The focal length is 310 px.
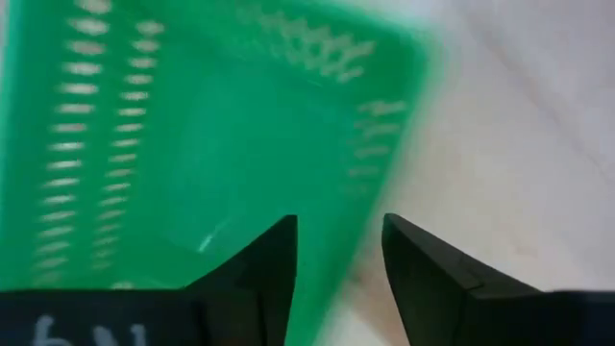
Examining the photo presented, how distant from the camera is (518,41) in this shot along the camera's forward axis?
5.19 inches

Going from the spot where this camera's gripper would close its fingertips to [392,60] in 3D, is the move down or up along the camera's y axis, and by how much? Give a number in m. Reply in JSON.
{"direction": "up", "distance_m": 0.069}

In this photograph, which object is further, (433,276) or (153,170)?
(153,170)

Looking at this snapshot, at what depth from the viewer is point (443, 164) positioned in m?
0.15

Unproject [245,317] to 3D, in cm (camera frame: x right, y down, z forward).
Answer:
(-1.1, 2.4, 5.1)

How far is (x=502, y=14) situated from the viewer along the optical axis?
0.428 ft

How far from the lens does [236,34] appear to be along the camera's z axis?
5.48 inches

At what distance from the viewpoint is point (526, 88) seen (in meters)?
0.14

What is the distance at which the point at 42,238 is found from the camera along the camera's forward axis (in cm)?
16.2

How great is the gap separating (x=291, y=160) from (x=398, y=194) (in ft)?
0.18

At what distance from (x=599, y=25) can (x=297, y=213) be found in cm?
15.2

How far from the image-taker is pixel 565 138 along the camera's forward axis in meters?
0.14

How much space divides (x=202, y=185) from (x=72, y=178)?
2.75 inches

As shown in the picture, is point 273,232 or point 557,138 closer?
point 273,232

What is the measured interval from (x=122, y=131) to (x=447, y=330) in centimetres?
16.4

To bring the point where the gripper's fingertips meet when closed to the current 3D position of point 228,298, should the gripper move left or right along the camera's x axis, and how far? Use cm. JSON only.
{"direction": "left", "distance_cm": 2.2}

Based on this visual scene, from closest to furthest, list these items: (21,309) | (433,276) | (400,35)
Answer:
(21,309) → (433,276) → (400,35)

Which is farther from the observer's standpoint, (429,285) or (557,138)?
(557,138)

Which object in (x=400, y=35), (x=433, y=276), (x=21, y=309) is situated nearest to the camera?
(x=21, y=309)

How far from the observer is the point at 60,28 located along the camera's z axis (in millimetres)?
144

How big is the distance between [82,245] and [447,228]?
0.19 metres

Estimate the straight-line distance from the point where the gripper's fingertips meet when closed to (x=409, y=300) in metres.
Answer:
0.04

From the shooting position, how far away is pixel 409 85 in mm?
139

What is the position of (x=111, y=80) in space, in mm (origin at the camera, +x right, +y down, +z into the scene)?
(-97, -46, 150)

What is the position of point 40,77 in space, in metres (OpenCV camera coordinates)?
(-0.131, -0.047, 0.149)

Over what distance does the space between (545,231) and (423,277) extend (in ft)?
0.38

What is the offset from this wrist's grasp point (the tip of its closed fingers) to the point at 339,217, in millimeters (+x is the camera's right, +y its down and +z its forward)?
(4, 3, 43)
